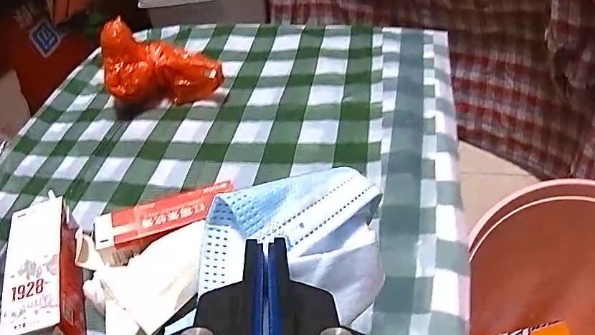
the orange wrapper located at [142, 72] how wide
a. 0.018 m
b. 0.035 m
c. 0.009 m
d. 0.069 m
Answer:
d.
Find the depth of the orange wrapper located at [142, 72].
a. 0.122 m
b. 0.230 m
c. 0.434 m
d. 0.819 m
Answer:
c.
